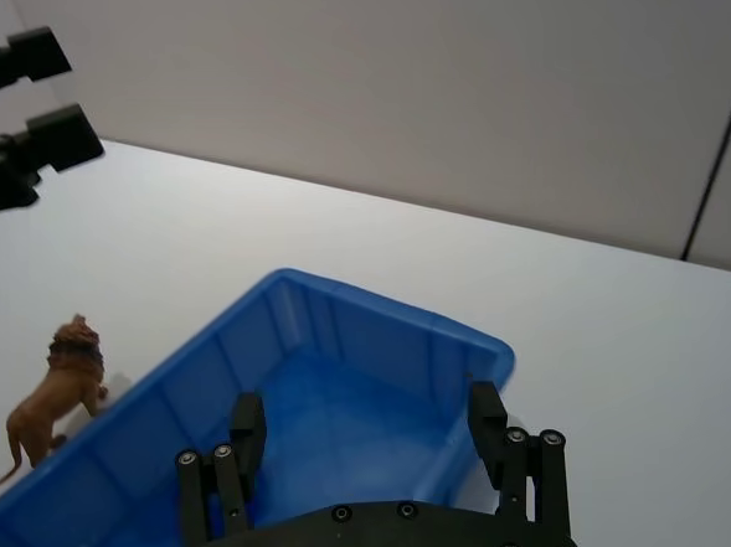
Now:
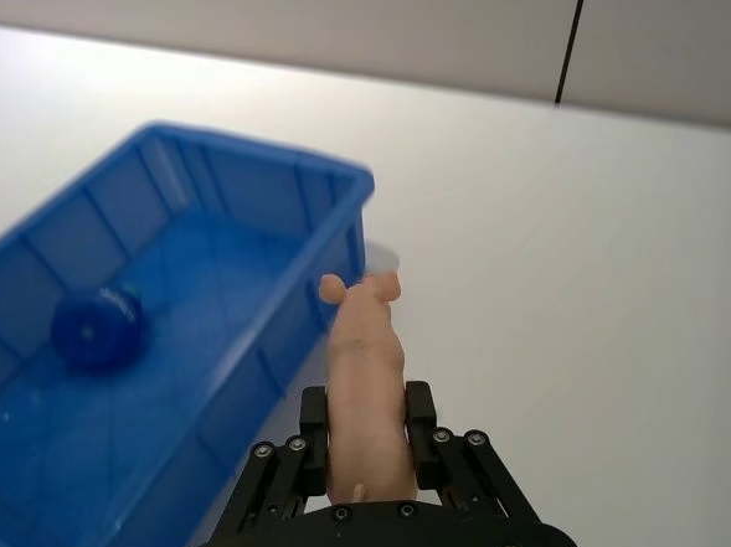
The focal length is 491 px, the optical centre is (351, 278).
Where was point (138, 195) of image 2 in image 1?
[260, 336]
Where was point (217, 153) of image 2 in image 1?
[345, 306]
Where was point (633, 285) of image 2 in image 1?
out of view
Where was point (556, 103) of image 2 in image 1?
[683, 260]
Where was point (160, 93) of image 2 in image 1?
[274, 217]
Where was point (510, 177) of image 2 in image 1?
[643, 343]
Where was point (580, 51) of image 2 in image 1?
[715, 211]
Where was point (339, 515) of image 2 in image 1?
on the gripper
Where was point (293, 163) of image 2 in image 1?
[426, 328]
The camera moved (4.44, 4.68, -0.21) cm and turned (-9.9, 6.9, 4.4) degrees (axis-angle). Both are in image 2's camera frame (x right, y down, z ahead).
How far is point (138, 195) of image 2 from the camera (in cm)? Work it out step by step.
Same point in image 1: (260, 336)
Lens distortion: small
Without the rotation = (260, 336) rotated by (9.9, -6.9, -4.4) degrees = (199, 261)
Parallax in y = 261 - 195 = 66 px
Pixels from centre = 261 - 278 = -17 px
Depth = (focal length · move down - pixels from centre · move ahead) / parallax = (491 · 4.68 - (-17) · (-0.21)) / 66 = (2297.88 - 3.57) / 66 = 2294.31 / 66 = 34.8 cm
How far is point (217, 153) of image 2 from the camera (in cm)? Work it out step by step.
Same point in image 1: (345, 306)
Lens distortion: small
Without the rotation = (345, 306) rotated by (9.9, -6.9, -4.4) degrees = (284, 223)
Parallax in y = 223 - 153 = 70 px
Pixels from centre = 223 - 278 = -55 px
Depth = (focal length · move down - pixels from centre · move ahead) / parallax = (491 · 4.68 - (-55) · (-0.21)) / 70 = (2297.88 - 11.55) / 70 = 2286.33 / 70 = 32.7 cm
